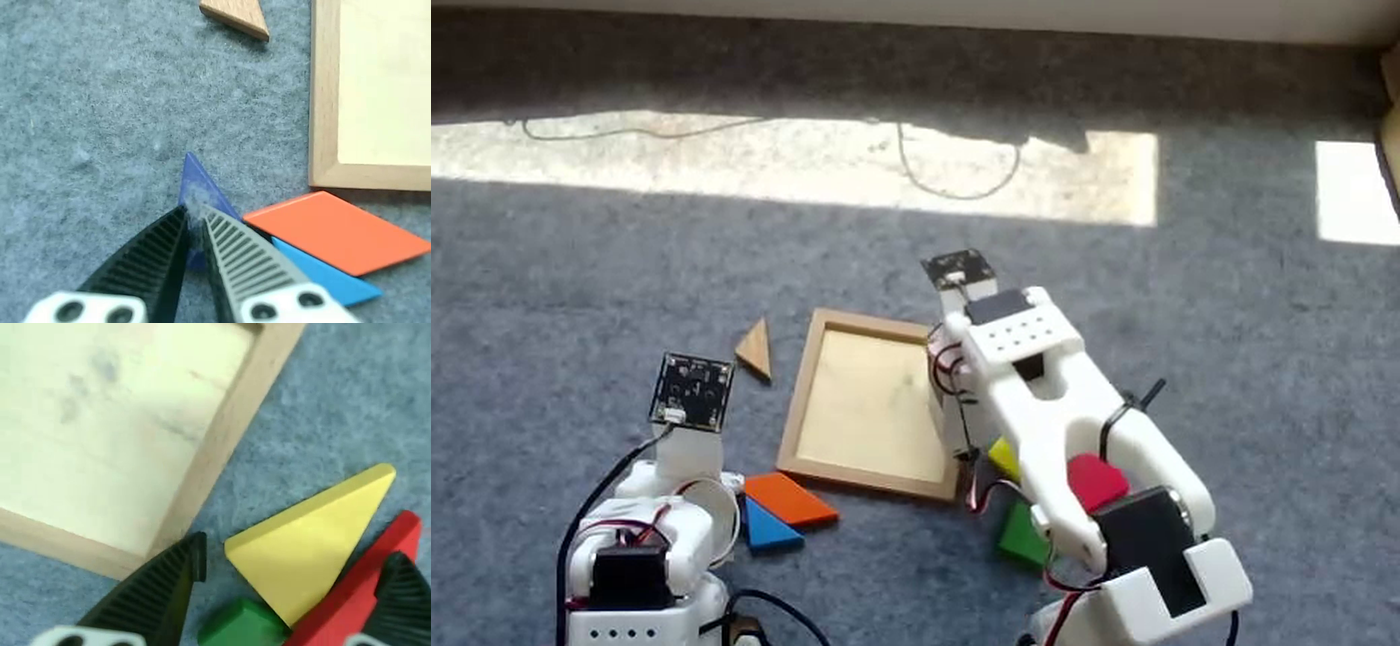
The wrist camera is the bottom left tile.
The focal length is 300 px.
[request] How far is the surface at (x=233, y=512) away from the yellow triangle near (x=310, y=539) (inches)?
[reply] 1.2
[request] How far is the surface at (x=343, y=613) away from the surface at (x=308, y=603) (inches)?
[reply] 0.6
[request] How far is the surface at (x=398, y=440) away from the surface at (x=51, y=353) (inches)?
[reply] 4.4
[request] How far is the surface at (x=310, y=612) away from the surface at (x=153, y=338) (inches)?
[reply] 4.8
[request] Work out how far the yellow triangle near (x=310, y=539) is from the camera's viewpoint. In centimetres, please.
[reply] 11.4
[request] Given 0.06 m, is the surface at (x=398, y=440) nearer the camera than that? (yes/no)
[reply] No
